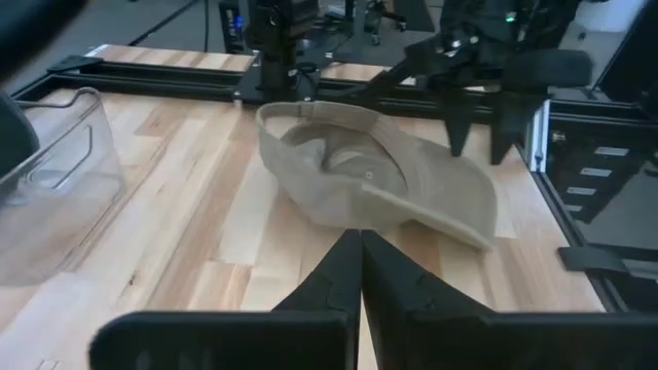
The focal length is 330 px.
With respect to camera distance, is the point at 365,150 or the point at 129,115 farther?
the point at 129,115

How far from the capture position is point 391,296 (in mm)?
71

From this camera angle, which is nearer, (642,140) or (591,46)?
(642,140)

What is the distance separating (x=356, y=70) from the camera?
649mm

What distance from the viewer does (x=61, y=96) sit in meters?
0.531

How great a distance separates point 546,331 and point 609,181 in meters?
0.686

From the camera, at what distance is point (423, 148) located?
0.386 m

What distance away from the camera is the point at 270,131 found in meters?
0.377

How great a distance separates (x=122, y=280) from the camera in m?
0.297

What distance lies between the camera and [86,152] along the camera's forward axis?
311 millimetres

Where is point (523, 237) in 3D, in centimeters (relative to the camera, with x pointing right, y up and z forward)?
(20.7, -5.3, 35.6)

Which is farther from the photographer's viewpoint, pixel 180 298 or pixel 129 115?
pixel 129 115

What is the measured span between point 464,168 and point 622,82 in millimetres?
2792

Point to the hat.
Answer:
(375, 180)

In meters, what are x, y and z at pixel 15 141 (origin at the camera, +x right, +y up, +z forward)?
(-0.335, 0.050, 0.350)

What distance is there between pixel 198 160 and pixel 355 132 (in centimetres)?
20.3

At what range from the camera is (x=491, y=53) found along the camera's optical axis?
0.301 m

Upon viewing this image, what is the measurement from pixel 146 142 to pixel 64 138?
0.172 metres
